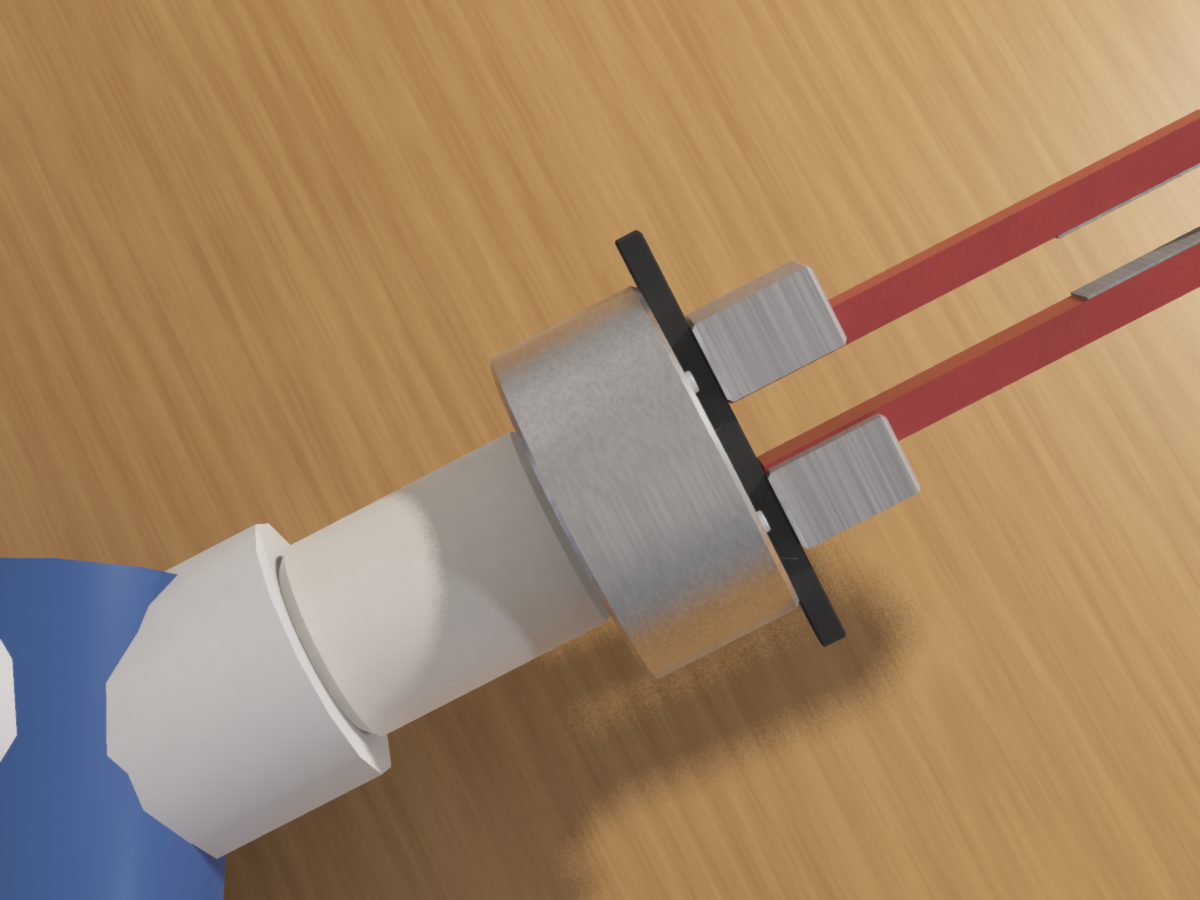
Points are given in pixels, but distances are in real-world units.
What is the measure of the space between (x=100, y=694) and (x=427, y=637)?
6.9 centimetres

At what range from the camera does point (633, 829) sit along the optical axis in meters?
0.542

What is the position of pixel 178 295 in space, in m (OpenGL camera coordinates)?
(-0.114, 0.042, -0.580)

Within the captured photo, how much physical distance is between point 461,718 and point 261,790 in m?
0.102

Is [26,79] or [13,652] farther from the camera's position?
[26,79]

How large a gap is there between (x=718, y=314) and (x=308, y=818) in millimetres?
179

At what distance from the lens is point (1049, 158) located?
589 mm

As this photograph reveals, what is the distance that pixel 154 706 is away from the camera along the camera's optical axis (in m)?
0.448

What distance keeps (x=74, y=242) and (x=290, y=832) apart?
0.172m

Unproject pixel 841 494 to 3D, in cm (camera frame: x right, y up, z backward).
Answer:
(5.2, -1.0, -46.3)

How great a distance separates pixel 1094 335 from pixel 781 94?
159mm

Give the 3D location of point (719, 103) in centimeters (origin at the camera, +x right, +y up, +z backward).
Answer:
(3.3, 9.6, -59.4)

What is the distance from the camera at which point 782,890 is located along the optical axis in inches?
21.16

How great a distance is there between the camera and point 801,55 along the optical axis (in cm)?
59.8

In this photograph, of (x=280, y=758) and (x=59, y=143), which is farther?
(x=59, y=143)

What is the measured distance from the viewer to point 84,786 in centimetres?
44.4

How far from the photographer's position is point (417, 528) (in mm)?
457

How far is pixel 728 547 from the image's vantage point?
43.8 centimetres

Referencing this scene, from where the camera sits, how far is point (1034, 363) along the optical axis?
18.35 inches

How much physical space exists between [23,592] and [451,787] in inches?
5.42

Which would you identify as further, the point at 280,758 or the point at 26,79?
the point at 26,79
